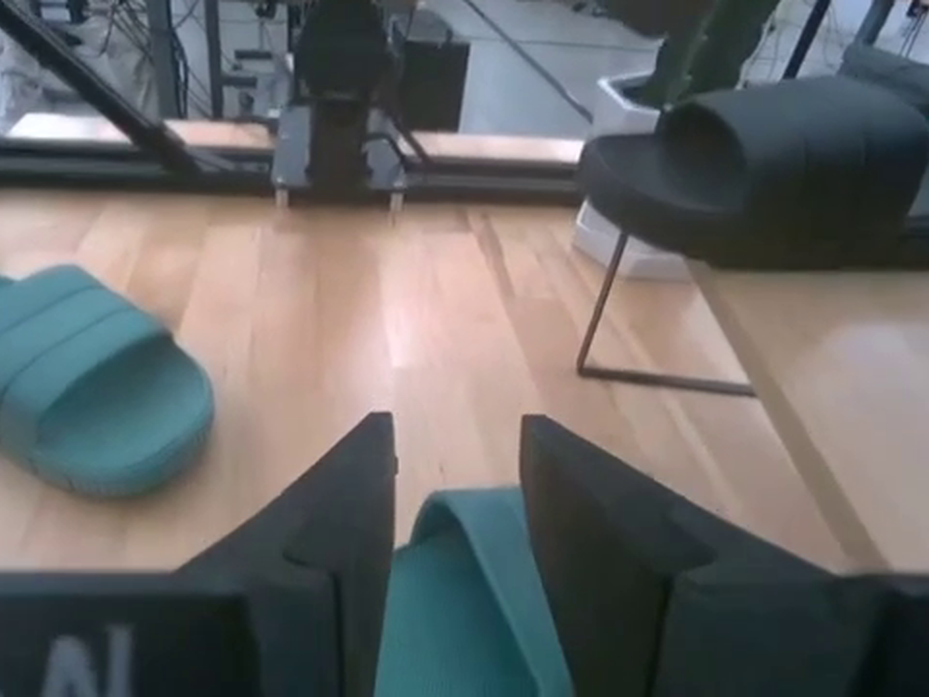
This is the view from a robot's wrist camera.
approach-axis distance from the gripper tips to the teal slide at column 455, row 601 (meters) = 0.115
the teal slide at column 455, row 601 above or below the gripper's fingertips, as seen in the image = below
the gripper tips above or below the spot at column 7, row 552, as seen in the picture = above
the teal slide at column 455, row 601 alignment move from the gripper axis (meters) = right 0.009 / down 0.139
